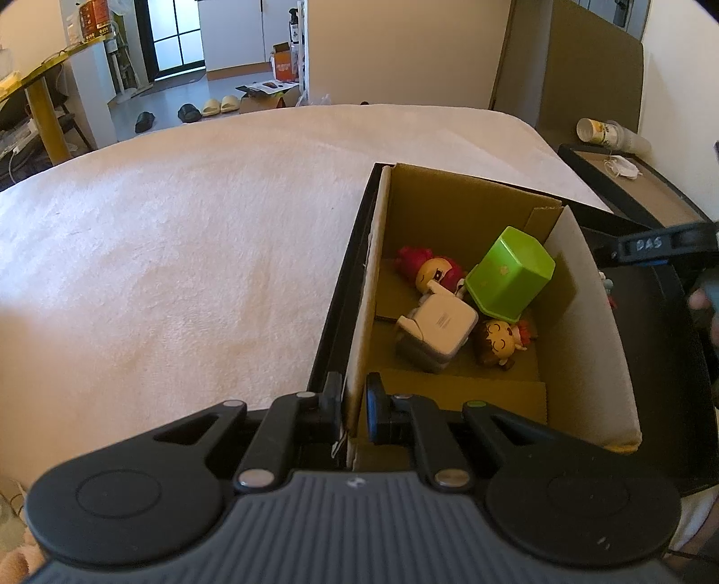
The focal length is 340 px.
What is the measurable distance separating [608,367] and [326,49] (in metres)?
1.49

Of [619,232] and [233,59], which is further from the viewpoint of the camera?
[233,59]

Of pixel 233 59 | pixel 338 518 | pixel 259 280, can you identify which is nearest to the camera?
pixel 338 518

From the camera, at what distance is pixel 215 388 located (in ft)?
0.71

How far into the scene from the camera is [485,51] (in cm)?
114.3

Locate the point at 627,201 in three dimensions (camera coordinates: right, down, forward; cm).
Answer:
(45.6, -16.7, 40.2)

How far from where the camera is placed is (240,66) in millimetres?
1993

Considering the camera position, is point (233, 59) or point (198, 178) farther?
point (233, 59)

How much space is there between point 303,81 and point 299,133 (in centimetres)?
117.7

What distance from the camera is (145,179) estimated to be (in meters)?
0.40

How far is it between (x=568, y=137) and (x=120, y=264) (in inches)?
35.29

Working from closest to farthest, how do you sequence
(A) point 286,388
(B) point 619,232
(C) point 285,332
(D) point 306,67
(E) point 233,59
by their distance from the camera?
(A) point 286,388, (C) point 285,332, (B) point 619,232, (D) point 306,67, (E) point 233,59

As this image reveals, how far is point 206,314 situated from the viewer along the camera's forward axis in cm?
25.8

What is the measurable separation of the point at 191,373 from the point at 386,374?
14.3 cm

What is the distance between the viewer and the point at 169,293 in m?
0.27

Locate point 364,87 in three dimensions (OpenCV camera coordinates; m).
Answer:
(0.042, -0.962, 1.281)

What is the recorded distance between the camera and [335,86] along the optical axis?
1.26 m

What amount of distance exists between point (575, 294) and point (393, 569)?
22.0 centimetres

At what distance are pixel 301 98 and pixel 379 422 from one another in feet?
4.73

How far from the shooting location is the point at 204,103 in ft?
5.02

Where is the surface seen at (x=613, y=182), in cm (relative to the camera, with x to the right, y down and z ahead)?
(44.1, -20.3, 41.7)

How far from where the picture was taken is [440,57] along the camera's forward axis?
1.18 metres

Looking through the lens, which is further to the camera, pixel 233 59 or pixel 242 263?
pixel 233 59
